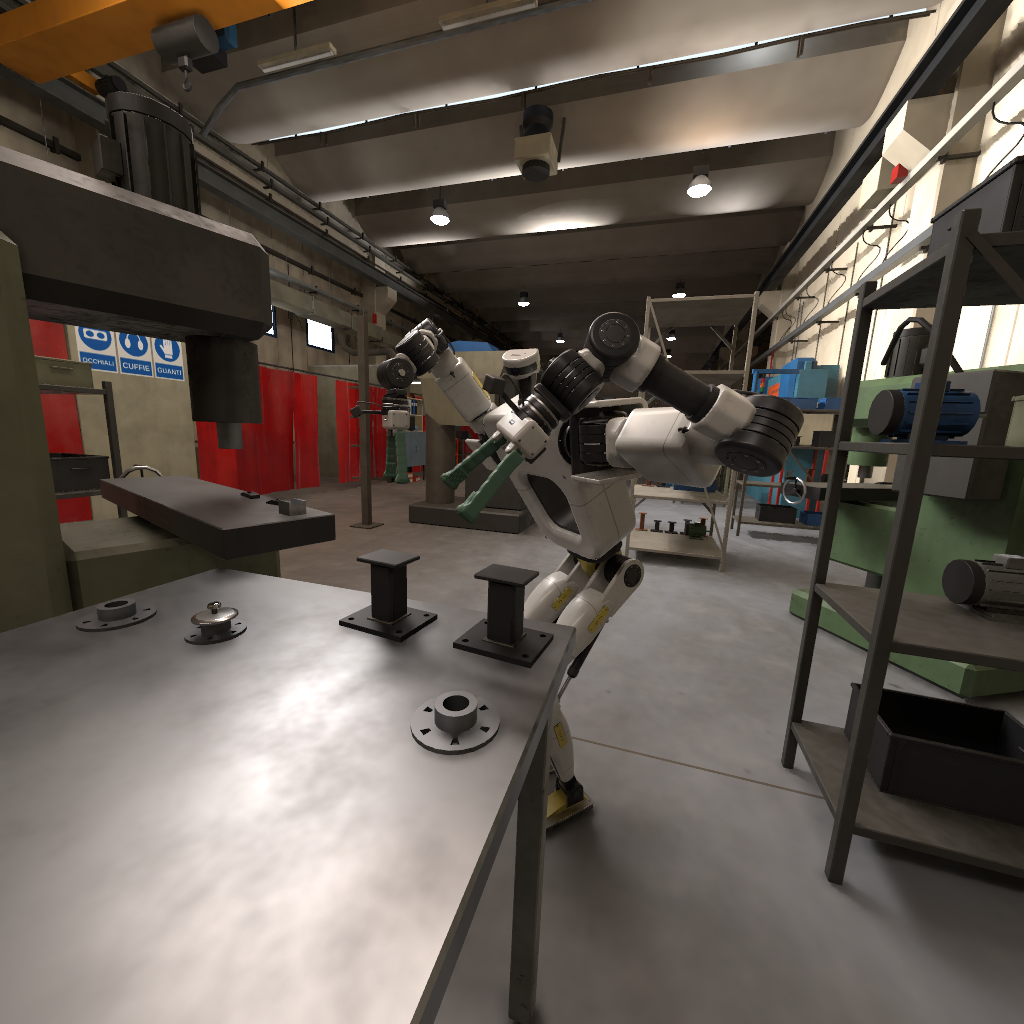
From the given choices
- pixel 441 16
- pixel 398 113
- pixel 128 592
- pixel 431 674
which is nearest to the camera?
pixel 431 674

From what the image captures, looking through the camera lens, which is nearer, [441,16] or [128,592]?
[128,592]

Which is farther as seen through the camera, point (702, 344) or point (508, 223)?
point (702, 344)

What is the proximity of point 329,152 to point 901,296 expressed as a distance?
1109.9cm

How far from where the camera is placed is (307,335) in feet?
33.975

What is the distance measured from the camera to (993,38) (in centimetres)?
414.4

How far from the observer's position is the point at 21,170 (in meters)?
1.021

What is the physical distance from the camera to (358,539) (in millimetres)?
4879

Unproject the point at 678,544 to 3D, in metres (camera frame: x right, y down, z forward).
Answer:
(1.741, 0.340, 4.579)

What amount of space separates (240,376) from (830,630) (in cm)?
355.7

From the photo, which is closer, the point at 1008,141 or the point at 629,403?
the point at 629,403

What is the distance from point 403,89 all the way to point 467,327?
408.44 inches

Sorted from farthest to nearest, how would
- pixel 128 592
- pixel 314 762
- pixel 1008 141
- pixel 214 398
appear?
pixel 1008 141 > pixel 214 398 > pixel 128 592 > pixel 314 762

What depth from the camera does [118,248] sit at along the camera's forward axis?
45.97 inches

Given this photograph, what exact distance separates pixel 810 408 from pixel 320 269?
35.422 feet

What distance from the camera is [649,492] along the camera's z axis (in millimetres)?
4523

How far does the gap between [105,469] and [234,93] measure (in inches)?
308.52

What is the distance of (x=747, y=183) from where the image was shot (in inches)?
358.13

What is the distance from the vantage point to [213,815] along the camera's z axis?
1.331 feet

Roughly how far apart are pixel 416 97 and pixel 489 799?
9.407m

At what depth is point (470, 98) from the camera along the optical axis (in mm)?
7077

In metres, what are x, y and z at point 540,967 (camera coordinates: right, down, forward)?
(0.067, 1.075, 1.034)

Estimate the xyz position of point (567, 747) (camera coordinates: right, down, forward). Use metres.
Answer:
(0.173, 0.735, 1.367)
